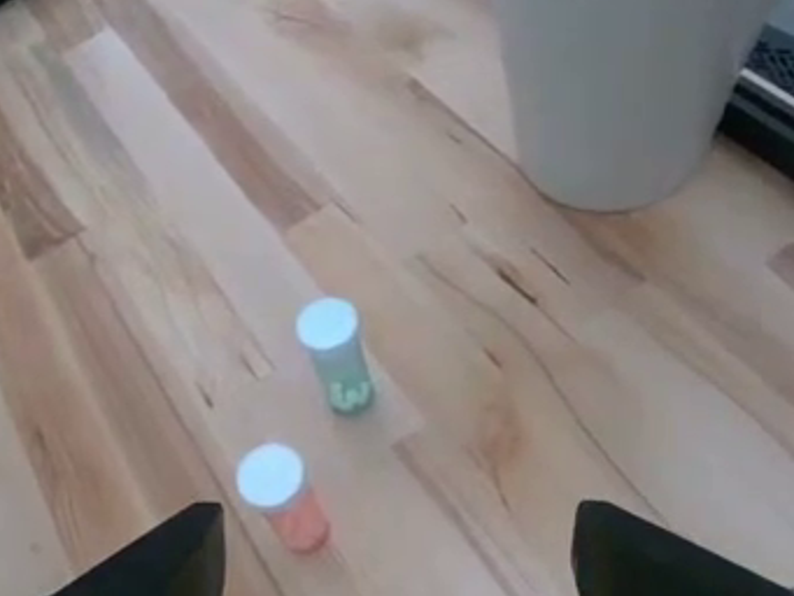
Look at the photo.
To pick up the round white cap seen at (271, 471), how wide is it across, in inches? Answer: ~1.0 in.
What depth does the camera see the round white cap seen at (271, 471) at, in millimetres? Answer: ~291 mm.
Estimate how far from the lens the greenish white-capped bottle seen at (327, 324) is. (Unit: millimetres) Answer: ~319 mm.
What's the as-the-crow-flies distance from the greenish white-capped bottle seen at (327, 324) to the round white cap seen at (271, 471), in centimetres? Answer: ~6.8 cm.
